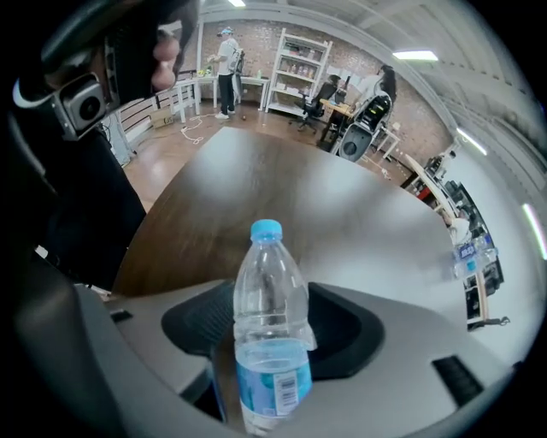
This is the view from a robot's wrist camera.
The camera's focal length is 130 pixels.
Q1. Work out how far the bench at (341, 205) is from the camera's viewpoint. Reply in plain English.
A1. Roughly 24 cm from the viewpoint.

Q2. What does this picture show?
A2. It is a wide-angle view of a gripper around a water bottle with a blue cap, with a table, shelves and people in the room beyond.

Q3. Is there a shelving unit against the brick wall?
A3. Yes, there is.

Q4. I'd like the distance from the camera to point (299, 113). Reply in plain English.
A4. 269 cm from the camera.

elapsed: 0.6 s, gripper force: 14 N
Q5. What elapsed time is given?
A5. 0.6 s

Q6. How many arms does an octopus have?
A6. Eight arms

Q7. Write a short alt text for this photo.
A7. A gripper holds a clear plastic bottle over a brown table in a workshop-like room.

